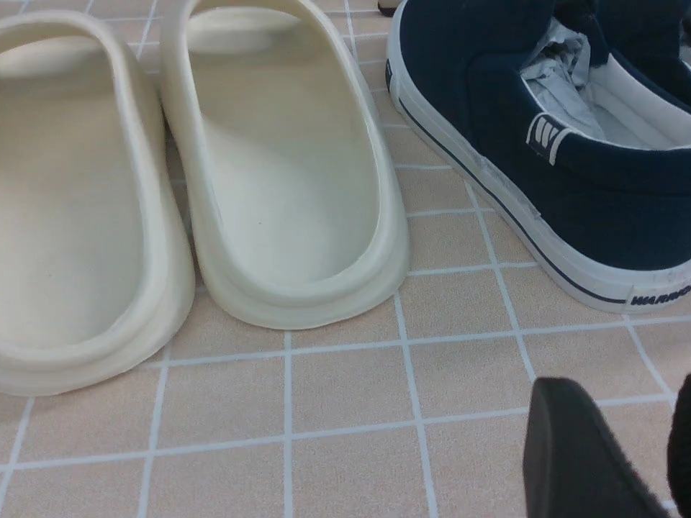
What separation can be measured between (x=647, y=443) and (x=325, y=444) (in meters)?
0.142

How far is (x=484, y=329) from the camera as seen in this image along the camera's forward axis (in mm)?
330

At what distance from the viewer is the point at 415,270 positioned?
0.359 meters

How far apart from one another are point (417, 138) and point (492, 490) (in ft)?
0.831

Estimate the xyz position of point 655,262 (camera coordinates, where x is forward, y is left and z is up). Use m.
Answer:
(0.310, -0.150, -0.002)

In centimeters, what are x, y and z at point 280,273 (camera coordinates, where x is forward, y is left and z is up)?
(33.2, 3.3, -0.7)

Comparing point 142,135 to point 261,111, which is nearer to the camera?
point 142,135

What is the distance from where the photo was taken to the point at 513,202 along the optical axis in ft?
1.167

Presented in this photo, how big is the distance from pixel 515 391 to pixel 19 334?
0.231 metres

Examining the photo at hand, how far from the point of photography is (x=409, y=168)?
423 millimetres

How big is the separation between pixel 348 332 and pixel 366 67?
10.14 inches

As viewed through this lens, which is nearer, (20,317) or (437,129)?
(20,317)

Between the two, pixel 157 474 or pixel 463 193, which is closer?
pixel 157 474

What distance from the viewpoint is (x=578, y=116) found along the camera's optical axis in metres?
0.355

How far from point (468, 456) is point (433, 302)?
89mm

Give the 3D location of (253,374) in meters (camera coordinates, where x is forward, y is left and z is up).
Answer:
(0.313, 0.044, -0.055)

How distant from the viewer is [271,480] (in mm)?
275

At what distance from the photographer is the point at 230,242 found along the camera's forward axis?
31.5 centimetres

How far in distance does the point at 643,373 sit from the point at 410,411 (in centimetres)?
11.6

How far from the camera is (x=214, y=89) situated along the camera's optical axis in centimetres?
42.4

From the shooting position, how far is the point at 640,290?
319 millimetres
